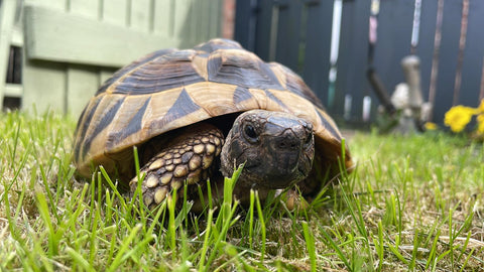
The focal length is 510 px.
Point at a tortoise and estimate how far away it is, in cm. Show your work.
Location: (209, 125)
Opposite edges: (80, 119), (340, 133)
Size in pixels = √((340 - 80)² + (133 - 119)²) = 260 px
Actual size ≈ 12.5 cm
Depth = focal length · actual size / size in pixels = 510 · 12.5 / 260 = 24.5 cm
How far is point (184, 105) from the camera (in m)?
0.24
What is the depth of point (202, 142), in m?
0.23
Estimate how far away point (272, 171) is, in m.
0.20
